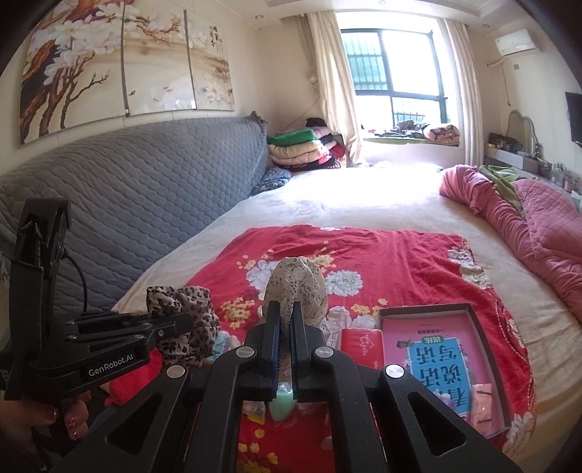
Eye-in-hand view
viewer distance to pixel 251,94 ... 2.01 m
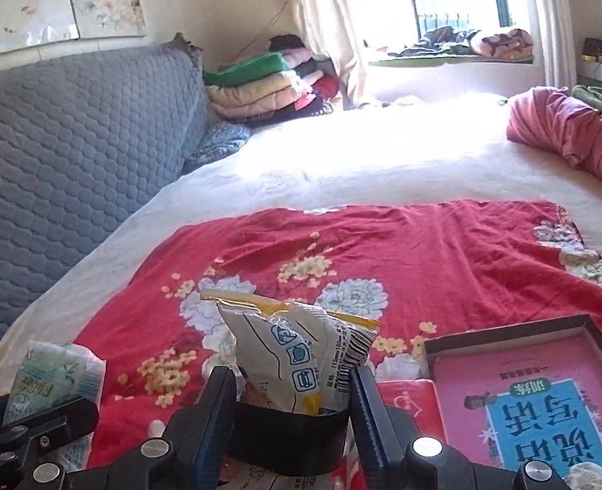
viewer distance to pixel 331,203 ... 0.85 m
